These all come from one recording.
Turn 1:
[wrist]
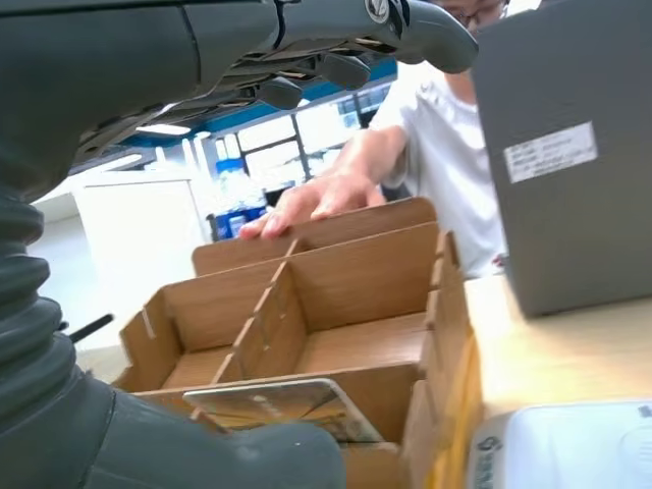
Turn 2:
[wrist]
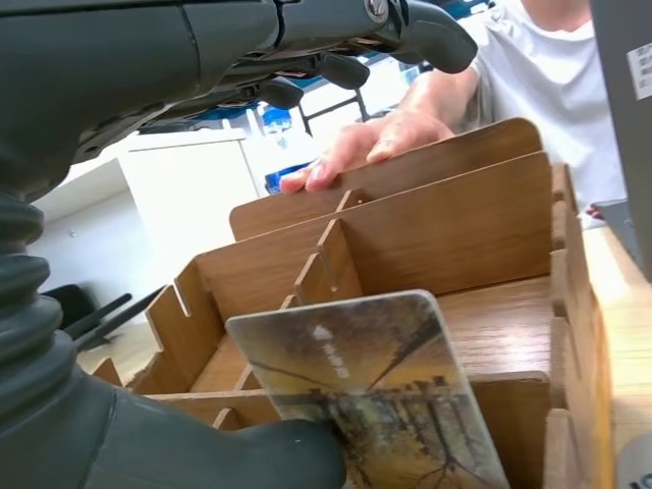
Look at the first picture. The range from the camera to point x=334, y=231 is 0.30 meters.
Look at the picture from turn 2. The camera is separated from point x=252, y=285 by 0.26 meters.
